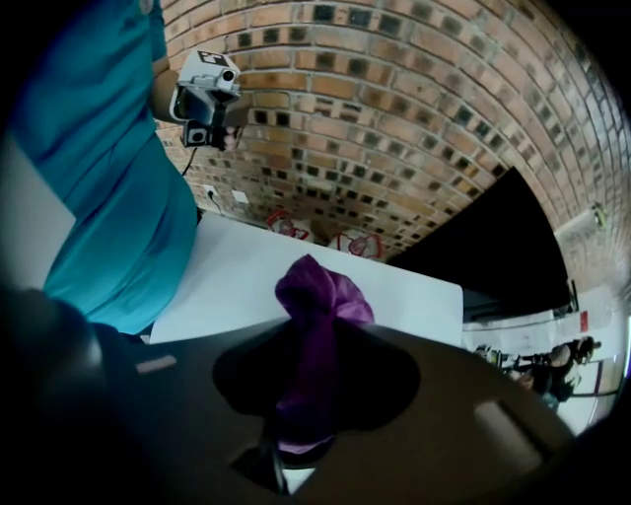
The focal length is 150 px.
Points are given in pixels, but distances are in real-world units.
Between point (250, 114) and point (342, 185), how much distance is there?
0.416 meters

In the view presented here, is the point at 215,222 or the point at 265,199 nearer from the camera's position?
the point at 215,222

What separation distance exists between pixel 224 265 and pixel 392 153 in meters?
0.557

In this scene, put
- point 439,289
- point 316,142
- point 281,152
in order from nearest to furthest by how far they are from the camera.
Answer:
point 439,289 → point 316,142 → point 281,152

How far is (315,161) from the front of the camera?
0.491 metres

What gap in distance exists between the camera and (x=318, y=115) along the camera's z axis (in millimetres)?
342

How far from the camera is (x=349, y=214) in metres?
0.704

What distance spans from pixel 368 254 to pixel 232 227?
0.560 meters

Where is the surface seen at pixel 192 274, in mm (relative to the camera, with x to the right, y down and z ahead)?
(-305, 66, 299)

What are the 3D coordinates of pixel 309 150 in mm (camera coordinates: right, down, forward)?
(-29, -332, 457)

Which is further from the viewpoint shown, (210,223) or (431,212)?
(431,212)

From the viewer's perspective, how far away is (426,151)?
33.0 centimetres

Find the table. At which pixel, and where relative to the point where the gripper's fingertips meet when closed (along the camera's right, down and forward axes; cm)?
(247, 281), offset (-14.8, 2.3, 20.3)

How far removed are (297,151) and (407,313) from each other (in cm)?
59.8

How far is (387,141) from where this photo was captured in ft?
1.156

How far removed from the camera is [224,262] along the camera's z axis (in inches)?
12.52

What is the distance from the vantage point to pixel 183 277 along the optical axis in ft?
0.962

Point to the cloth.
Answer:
(317,297)

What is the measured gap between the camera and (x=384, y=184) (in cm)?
49.4
